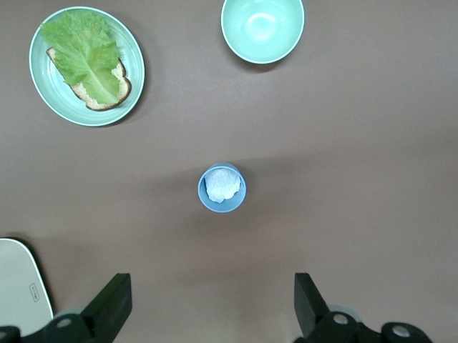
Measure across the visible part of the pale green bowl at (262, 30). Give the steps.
Real size ~ 13.1 cm
Edge pixels: (222, 31), (302, 31)
Apparent size = 302 - 222 = 80 px
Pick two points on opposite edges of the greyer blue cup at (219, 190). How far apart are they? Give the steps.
Real size ~ 8.7 cm
Edge pixels: (205, 205), (239, 171)
Apparent size = sqrt((239 - 205)**2 + (205 - 171)**2) = 48 px
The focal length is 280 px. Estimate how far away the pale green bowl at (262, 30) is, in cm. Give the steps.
Depth = focal length * real size / apparent size = 280 * 13.1 / 80 = 45.9 cm
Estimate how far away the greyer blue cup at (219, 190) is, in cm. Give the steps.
Depth = focal length * real size / apparent size = 280 * 8.7 / 48 = 50.8 cm
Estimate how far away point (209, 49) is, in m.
0.502
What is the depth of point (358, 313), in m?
0.628
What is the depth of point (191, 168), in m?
0.549
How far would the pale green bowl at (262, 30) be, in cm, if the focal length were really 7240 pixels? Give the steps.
Depth = focal length * real size / apparent size = 7240 * 13.1 / 80 = 1185.5 cm
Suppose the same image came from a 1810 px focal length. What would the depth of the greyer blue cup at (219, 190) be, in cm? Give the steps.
Depth = focal length * real size / apparent size = 1810 * 8.7 / 48 = 328.1 cm
